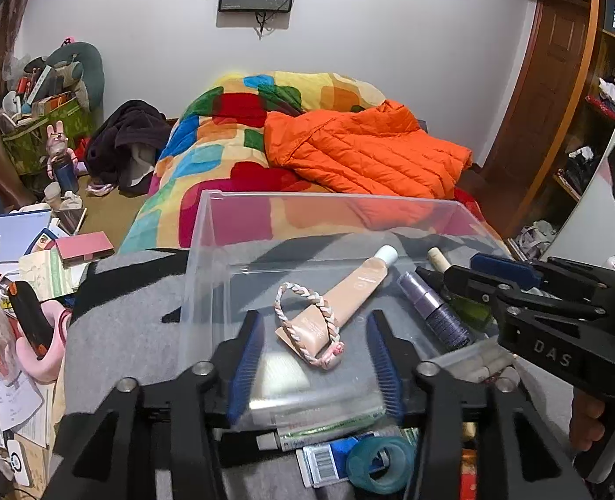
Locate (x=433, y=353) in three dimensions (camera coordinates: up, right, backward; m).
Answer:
(-0.087, 0.104, -0.195)

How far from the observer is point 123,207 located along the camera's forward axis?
2.220 ft

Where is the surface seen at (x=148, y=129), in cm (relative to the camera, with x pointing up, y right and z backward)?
(38.5, -51.5, -69.1)

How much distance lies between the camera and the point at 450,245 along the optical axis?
10.74 inches

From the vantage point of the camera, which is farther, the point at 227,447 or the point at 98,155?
the point at 98,155

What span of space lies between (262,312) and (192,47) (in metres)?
1.66

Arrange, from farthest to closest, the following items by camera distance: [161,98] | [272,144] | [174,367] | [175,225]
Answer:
1. [161,98]
2. [272,144]
3. [175,225]
4. [174,367]

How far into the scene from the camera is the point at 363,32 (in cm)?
123.4

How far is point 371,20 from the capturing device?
117.0 centimetres

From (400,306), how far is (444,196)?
0.40 meters

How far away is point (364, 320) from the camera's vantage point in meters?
0.22

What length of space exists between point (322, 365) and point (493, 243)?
0.626 feet

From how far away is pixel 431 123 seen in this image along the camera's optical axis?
179.2cm

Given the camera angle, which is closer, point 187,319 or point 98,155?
point 187,319

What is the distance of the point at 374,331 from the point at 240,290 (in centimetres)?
14.8

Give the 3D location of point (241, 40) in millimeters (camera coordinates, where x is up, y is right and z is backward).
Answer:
(1208, -392, -1175)

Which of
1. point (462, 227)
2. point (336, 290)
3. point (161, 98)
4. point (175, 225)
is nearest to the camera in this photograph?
point (336, 290)

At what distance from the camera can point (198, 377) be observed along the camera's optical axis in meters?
0.07

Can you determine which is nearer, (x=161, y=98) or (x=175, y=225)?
(x=175, y=225)

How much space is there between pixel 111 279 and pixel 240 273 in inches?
5.10

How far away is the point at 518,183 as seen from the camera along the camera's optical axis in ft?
5.39

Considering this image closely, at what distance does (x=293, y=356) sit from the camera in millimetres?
184

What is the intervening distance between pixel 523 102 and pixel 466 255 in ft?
7.63
